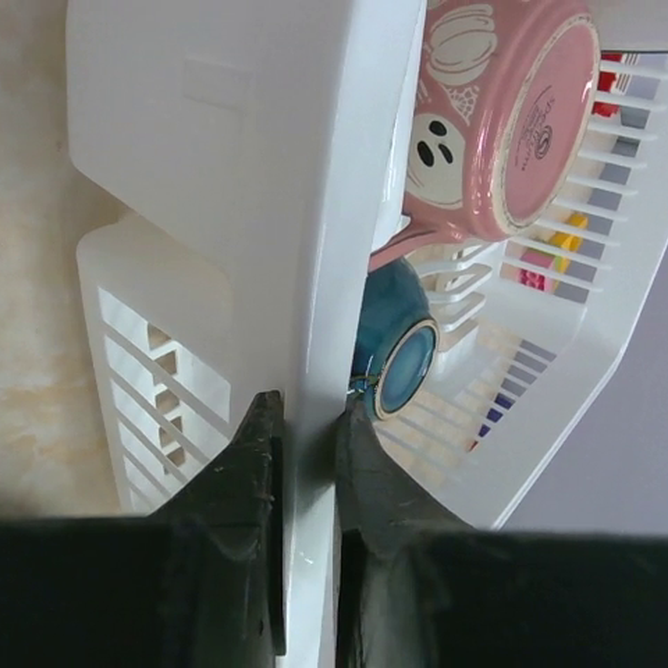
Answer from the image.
- the blue bowl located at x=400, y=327 separation from fingertips: 0.176 m
- the pink cup forward offset from the gripper tips along the gripper's pointing direction: 0.101 m
- the pink cup left or right of hand: right
- the dish rack located at x=244, y=159 offset from gripper (L/R): left 0.014 m
